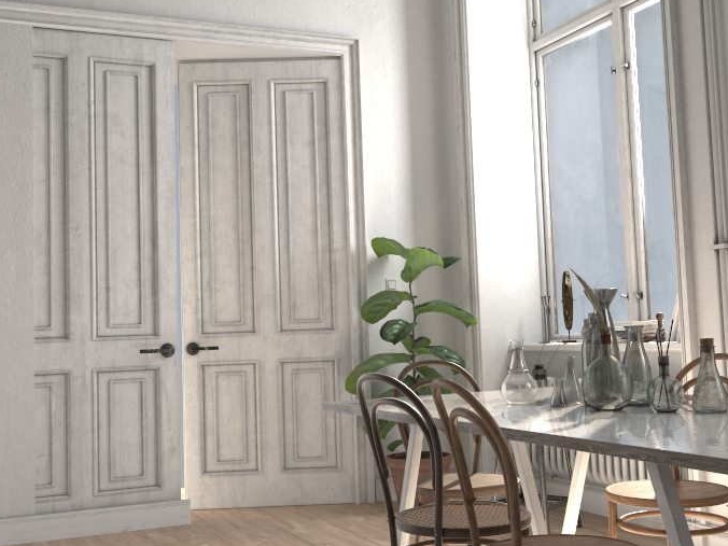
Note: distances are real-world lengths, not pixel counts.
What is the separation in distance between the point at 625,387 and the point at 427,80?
12.6ft

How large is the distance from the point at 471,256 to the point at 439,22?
164cm

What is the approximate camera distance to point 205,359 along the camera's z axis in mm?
5974

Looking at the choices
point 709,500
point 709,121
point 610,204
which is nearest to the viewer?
point 709,500

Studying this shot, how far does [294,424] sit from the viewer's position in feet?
19.6

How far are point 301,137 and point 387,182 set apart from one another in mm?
623

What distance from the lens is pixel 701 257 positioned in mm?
4169

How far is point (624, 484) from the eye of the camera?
3549 mm

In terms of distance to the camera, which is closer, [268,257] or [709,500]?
[709,500]

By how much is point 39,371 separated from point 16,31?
188 cm

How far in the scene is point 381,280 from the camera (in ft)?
20.0

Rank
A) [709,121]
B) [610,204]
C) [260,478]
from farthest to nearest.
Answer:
[260,478], [610,204], [709,121]

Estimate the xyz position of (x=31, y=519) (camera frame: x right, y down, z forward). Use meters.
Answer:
(-1.76, 1.31, 5.14)

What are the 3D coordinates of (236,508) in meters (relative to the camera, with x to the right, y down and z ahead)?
(-0.78, 1.44, 5.90)

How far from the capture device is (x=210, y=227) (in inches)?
238

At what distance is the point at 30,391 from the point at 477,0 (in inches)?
141

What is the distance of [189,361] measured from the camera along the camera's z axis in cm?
597

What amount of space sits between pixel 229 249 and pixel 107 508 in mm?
1716

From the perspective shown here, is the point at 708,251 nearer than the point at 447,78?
Yes

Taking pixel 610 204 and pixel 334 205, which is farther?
pixel 334 205

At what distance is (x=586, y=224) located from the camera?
5759 millimetres

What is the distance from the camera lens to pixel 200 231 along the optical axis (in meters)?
6.04

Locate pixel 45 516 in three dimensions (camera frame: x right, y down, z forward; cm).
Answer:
(-170, 130, 518)
